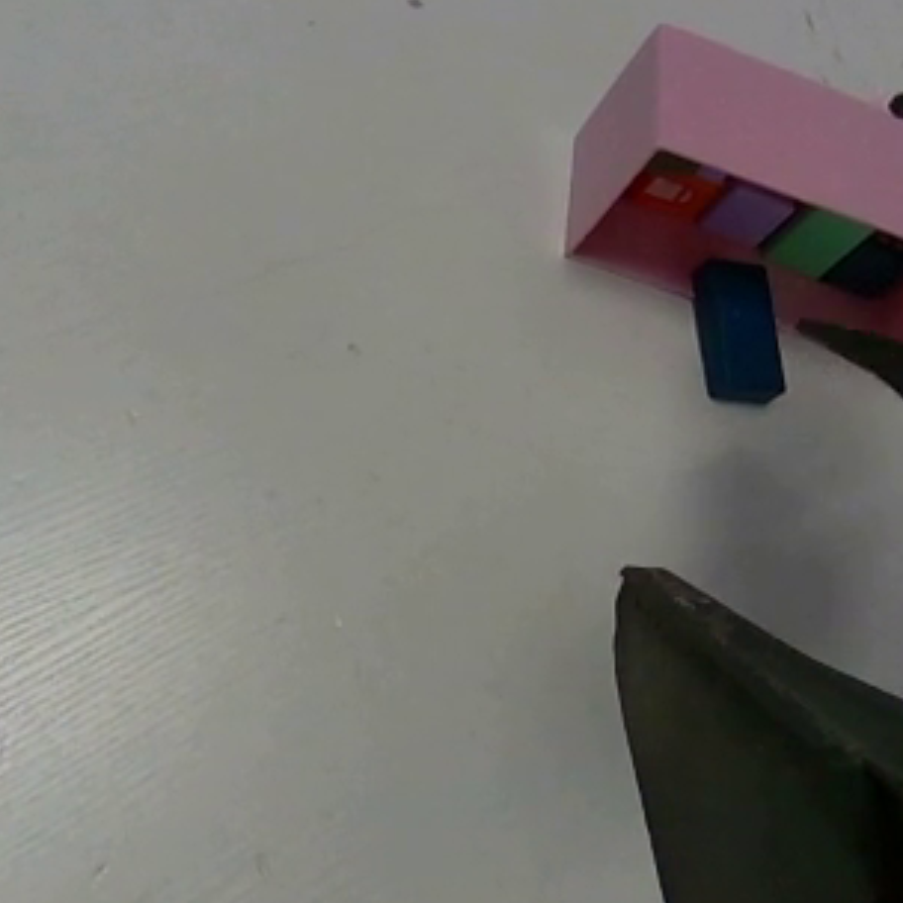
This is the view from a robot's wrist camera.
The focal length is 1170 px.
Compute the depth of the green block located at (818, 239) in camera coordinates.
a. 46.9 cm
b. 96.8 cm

a.

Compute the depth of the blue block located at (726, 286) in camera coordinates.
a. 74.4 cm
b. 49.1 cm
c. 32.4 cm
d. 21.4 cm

b.

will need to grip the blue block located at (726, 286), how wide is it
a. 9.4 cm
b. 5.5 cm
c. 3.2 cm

c.

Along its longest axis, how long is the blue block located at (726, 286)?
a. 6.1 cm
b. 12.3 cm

a.

